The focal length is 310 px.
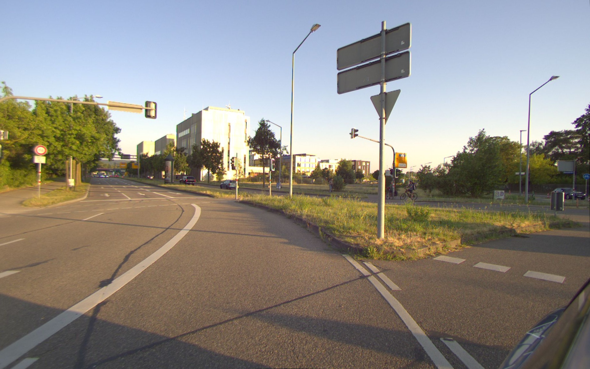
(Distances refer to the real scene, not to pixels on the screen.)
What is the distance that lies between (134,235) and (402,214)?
9.45m

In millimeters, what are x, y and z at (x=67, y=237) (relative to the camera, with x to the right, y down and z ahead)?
(-6022, 1473, 8201)

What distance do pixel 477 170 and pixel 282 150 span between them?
27457 mm

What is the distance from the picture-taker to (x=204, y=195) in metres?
26.8

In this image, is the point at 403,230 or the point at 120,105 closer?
the point at 403,230

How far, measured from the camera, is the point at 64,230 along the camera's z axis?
924cm

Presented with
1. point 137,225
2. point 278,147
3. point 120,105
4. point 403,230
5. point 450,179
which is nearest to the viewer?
point 403,230

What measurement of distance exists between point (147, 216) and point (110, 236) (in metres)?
4.78

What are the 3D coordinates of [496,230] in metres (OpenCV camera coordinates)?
(5.92, 1.39, 8.81)

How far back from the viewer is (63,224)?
1051cm

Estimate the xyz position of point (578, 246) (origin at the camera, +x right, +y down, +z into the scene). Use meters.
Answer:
(6.92, 1.52, 7.36)

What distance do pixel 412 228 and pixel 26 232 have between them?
433 inches

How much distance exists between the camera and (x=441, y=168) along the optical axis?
117 feet

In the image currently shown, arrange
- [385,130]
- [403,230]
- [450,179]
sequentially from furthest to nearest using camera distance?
[450,179] > [403,230] > [385,130]

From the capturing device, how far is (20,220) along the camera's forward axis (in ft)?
37.4

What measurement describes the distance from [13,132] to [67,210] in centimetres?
1356

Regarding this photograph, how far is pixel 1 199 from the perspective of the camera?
19.4 meters

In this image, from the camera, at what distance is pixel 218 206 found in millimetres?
17040

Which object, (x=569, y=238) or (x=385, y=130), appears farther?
(x=569, y=238)

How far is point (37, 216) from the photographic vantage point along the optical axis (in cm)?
1268

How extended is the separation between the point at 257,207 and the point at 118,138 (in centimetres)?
5073

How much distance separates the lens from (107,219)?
39.5 ft

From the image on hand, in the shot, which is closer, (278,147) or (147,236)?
(147,236)
